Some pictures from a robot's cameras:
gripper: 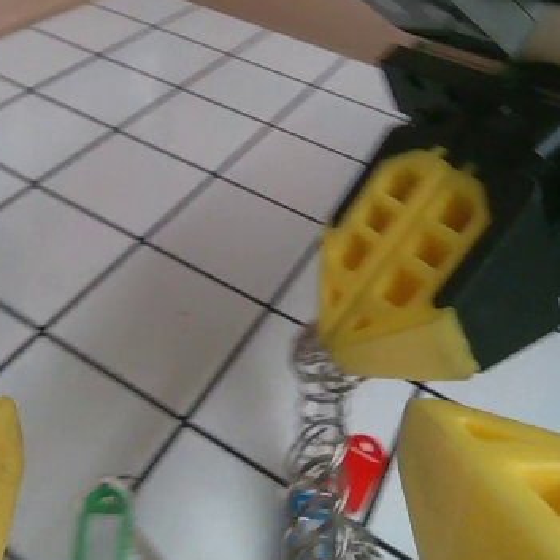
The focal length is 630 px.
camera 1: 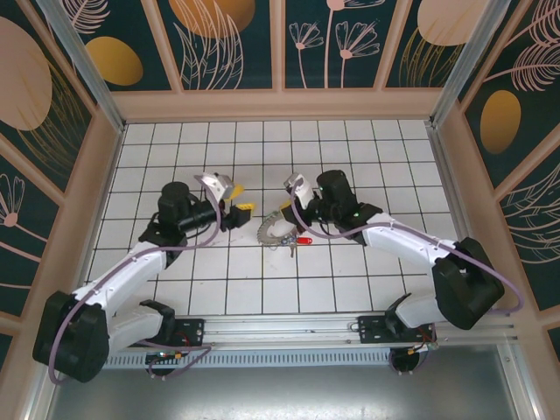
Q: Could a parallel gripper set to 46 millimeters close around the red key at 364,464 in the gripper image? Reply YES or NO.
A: YES
